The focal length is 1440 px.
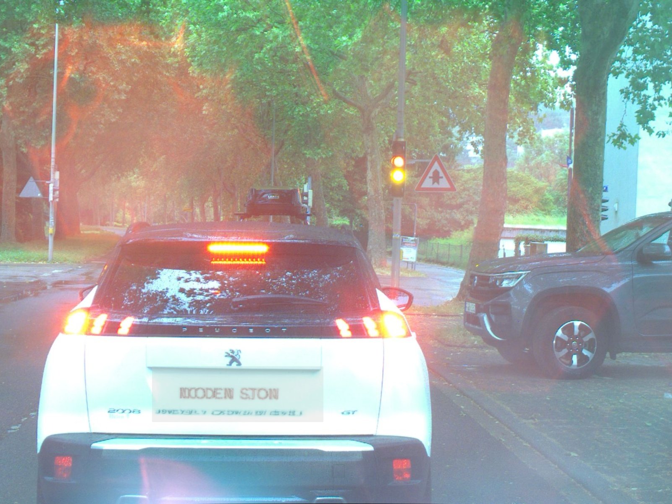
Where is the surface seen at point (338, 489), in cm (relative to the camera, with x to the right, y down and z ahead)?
(1, 96, 589)

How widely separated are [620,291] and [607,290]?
0.14 metres

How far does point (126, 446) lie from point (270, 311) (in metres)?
0.83

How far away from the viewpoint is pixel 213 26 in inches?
2053

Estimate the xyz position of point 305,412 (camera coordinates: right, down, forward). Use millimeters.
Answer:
(-126, 660, 5947)

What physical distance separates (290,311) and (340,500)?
2.62 ft

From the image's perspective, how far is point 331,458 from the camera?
19.7 feet

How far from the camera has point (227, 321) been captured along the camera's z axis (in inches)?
238

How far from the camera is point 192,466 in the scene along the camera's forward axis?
19.5 ft

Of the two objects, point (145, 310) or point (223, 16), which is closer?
point (145, 310)

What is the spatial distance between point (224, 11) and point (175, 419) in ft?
135

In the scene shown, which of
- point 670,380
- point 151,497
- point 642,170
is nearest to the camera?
point 151,497

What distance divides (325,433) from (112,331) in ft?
3.21

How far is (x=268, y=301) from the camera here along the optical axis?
19.7 ft

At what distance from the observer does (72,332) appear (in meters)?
6.03

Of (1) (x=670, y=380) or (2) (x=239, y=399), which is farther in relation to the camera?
(1) (x=670, y=380)

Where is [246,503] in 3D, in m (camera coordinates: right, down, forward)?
(-0.37, 1.02, 5.90)

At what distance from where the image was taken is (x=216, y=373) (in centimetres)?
594

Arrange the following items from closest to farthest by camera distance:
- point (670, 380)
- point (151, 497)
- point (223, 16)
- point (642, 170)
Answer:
point (151, 497) → point (670, 380) → point (223, 16) → point (642, 170)

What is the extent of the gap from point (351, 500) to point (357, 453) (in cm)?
19

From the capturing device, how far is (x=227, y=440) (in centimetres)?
595

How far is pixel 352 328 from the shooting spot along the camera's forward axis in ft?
19.7
